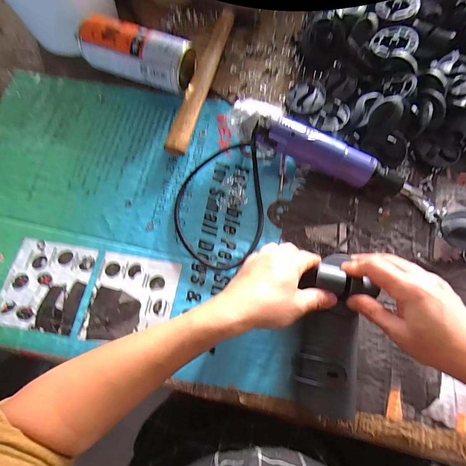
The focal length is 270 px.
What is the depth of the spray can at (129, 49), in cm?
40.0
